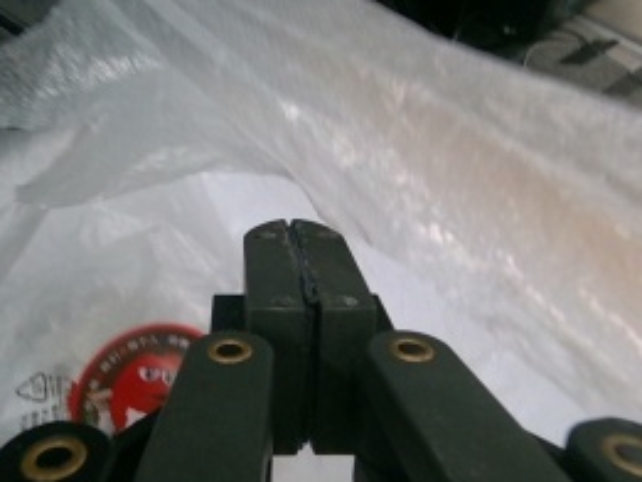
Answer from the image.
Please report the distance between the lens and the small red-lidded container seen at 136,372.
~0.193 m
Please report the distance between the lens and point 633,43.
~1.479 m
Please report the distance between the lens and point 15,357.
~0.266 m
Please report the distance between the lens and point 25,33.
~0.132 m
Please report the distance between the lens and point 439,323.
~0.306 m
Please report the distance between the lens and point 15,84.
~0.135 m
